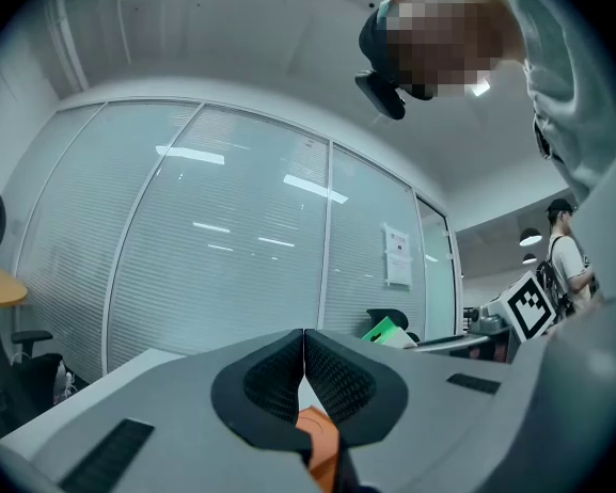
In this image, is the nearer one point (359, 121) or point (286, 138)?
point (286, 138)

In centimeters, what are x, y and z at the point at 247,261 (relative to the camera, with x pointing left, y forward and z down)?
(32.2, 81.6, 8.1)

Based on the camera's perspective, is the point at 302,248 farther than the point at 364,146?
No

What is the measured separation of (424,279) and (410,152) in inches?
79.10

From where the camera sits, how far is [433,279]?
1.571m

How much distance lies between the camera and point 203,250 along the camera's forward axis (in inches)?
29.13

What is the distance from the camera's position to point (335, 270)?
3.352 ft

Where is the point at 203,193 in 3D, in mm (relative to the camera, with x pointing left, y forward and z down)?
(600, 811, -311)

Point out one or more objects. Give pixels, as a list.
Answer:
- orange box [322,445]

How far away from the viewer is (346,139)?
4.930ft

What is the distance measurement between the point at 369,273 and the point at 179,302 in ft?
3.908

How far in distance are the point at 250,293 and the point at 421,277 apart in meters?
1.566

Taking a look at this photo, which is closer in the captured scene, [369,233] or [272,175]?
[272,175]

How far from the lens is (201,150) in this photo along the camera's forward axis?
86.8 cm

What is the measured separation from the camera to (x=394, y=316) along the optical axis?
98.1cm

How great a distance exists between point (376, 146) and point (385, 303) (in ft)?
5.794

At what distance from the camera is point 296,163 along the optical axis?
1.136m

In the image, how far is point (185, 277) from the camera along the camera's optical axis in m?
0.669
